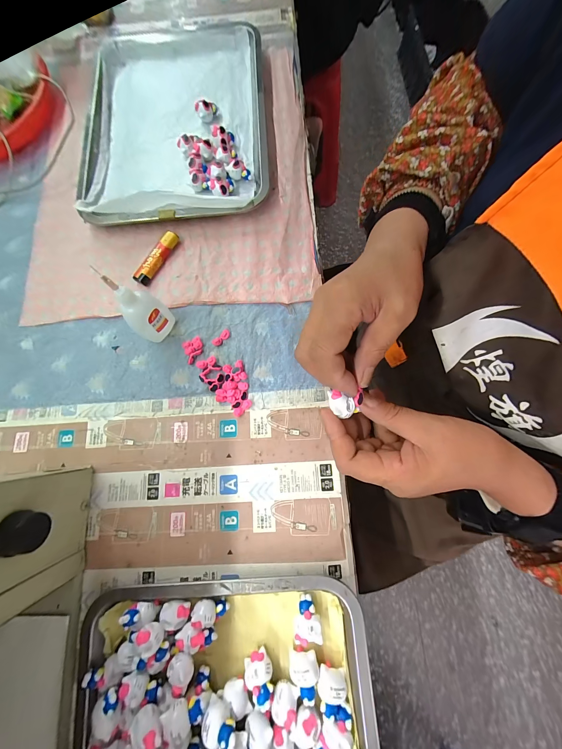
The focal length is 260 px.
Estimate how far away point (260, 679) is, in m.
0.225
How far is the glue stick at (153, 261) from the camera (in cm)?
33.8
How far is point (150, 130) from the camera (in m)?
0.351
